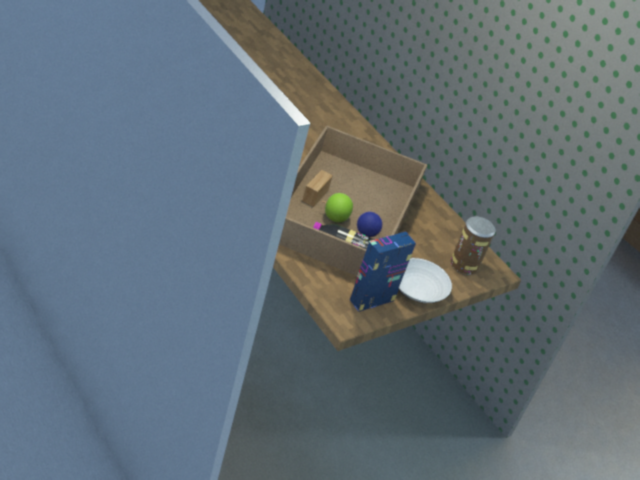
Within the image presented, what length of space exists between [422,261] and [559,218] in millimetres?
505

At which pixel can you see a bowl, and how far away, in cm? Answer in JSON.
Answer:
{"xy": [425, 281], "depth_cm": 217.2}

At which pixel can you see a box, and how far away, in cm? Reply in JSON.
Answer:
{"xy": [382, 271], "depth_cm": 200.4}

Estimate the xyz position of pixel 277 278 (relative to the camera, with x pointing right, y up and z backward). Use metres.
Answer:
(-0.134, -0.121, -3.154)

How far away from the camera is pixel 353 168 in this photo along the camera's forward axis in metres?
2.424

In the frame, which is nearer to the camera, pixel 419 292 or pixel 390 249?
pixel 390 249

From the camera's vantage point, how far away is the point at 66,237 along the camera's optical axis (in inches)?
96.51

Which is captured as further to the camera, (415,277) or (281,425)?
(281,425)

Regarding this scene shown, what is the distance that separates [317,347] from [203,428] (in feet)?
3.230

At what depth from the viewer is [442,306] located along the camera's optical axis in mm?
2130

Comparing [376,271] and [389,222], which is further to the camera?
[389,222]

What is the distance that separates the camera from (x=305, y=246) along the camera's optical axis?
214.2 centimetres

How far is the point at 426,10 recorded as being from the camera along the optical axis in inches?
107.88

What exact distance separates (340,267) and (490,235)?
331 millimetres

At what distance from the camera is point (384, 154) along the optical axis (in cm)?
239.3

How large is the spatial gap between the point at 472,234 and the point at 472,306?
2.451 ft

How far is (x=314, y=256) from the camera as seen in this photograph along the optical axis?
215.0cm

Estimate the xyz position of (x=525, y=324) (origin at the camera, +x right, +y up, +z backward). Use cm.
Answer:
(55.4, -22.8, -269.5)

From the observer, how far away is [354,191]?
2.356m
